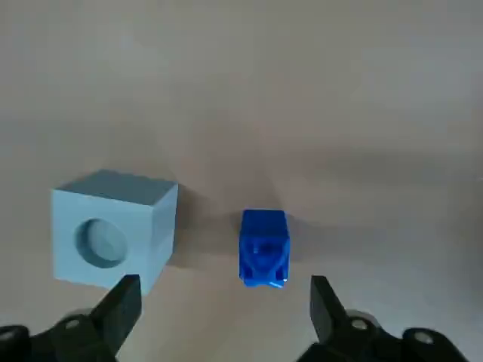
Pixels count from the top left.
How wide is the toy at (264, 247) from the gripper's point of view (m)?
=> 0.045 meters
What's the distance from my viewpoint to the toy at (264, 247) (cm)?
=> 25.6 centimeters
